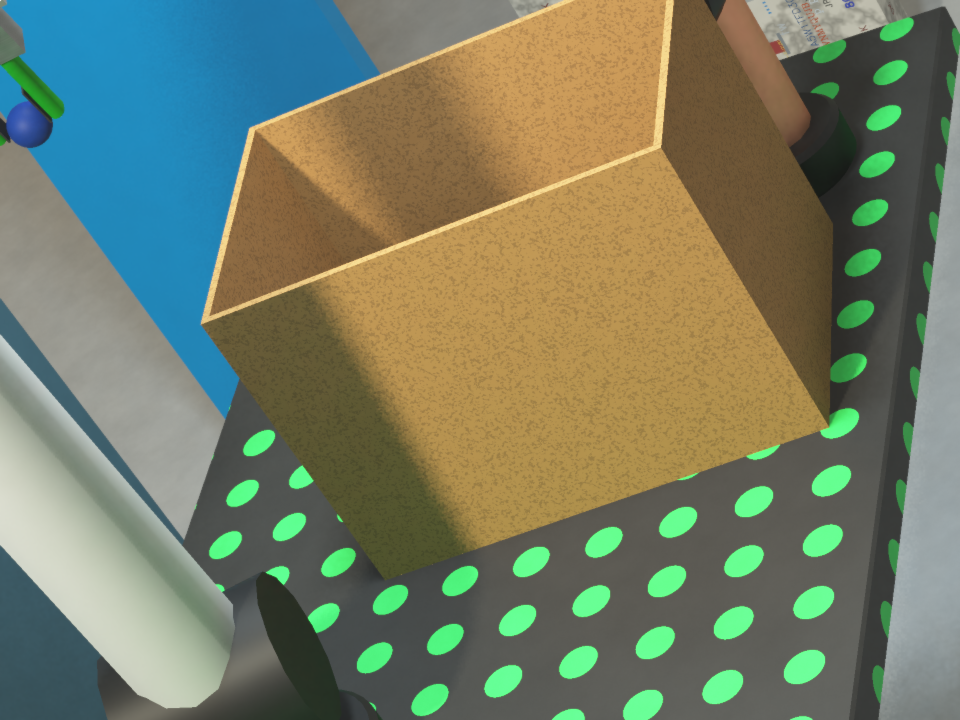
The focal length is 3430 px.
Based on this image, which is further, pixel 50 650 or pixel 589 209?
pixel 50 650

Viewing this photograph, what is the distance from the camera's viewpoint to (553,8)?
2075mm

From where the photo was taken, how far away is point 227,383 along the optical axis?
3931mm

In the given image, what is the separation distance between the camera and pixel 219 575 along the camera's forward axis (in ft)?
7.257

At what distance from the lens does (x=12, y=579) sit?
2.548 metres

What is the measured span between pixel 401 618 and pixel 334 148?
0.992 ft

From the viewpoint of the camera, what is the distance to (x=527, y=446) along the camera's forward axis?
80.22 inches

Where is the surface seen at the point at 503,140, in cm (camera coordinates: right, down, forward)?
(1.5, -13.7, 213.9)

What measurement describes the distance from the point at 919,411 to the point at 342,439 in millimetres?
1581

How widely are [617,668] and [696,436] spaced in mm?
161

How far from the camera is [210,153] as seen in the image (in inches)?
146.07

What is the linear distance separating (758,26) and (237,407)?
463 mm

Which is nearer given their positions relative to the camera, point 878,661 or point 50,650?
point 878,661

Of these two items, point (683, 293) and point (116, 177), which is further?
point (116, 177)

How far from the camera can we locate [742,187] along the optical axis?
2010 mm

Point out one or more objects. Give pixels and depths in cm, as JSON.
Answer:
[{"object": "ball", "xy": [28, 126], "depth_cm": 209.4}]

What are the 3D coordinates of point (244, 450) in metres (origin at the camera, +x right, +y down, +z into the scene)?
(-0.158, 0.061, 2.310)

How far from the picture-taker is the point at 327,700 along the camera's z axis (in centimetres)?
192.4
